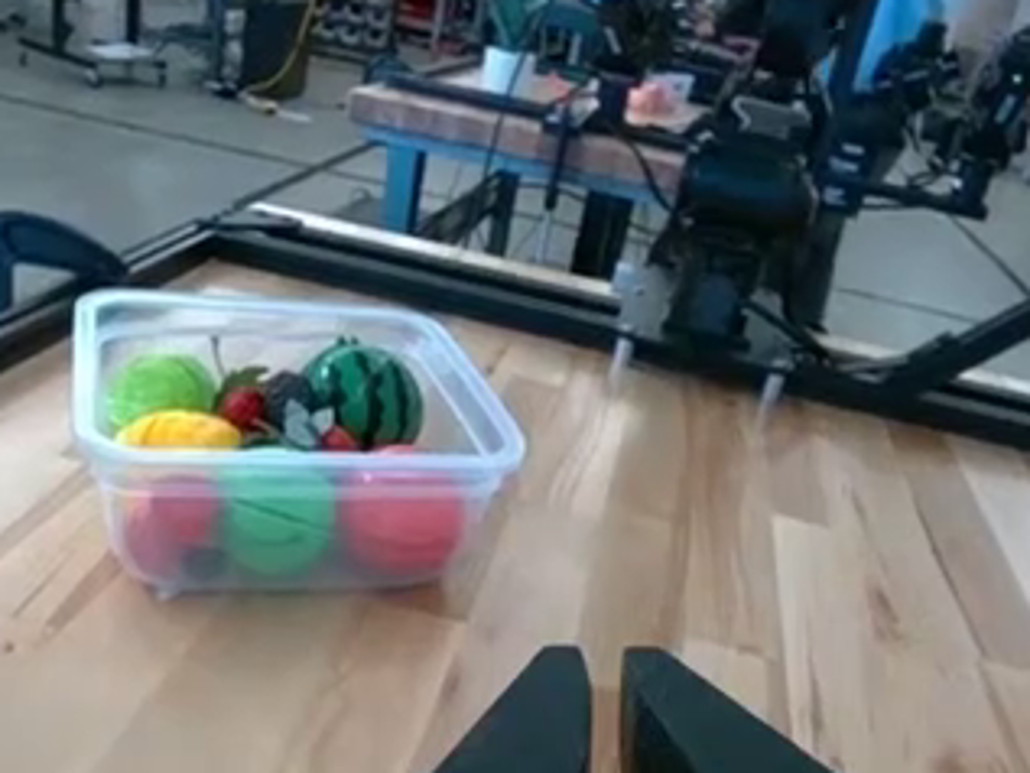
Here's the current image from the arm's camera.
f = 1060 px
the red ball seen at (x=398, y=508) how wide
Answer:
4.9 centimetres.
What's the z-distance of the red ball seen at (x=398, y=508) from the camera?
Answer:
39.8 centimetres.
